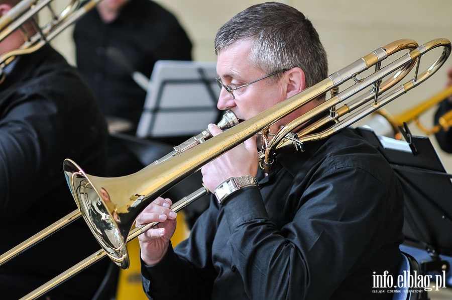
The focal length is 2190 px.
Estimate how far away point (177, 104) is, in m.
5.789
